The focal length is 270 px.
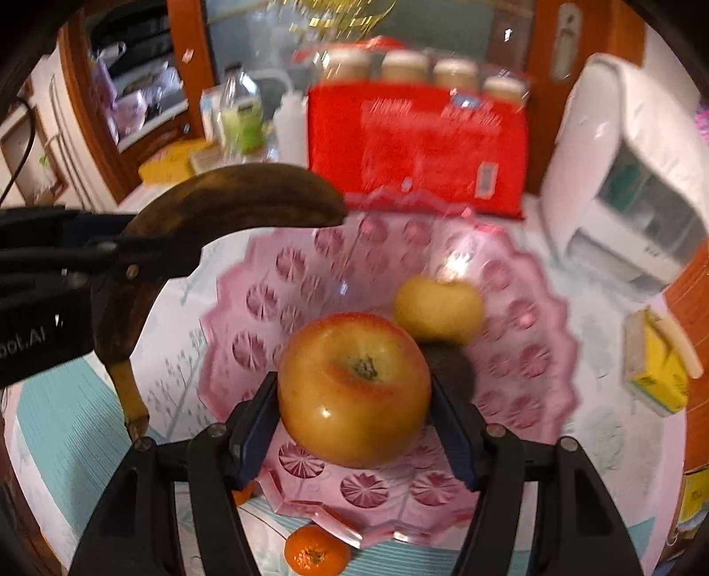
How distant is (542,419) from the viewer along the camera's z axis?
0.454ft

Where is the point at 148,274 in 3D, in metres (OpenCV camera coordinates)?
(-0.077, -0.012, 0.079)

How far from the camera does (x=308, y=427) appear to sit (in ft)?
0.279

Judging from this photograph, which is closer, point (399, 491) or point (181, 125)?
point (399, 491)

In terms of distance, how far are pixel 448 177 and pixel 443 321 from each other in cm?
19.8

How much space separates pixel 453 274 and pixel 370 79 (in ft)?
0.784

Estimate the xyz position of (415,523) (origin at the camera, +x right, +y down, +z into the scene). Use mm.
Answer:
(31, 114, 105)

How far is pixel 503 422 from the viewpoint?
0.521 feet

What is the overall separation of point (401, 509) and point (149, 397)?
24.5cm

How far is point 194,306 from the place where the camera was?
0.256 meters

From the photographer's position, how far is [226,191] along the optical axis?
97 mm

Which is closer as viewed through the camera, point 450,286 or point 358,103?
point 450,286

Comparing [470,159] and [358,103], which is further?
[470,159]

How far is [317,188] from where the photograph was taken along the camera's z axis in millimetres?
105

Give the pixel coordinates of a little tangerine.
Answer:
[316, 552]

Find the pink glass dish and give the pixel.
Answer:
(523, 399)

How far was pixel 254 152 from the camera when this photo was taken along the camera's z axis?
0.418 m

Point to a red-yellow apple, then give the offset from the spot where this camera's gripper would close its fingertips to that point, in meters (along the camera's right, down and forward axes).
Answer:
(355,390), offset (-0.001, -0.008, -0.043)

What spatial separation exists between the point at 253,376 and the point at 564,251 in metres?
0.368

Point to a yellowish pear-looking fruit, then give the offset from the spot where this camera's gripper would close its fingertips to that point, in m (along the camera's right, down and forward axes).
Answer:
(439, 313), offset (0.056, -0.031, 0.048)

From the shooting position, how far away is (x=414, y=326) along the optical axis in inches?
7.34
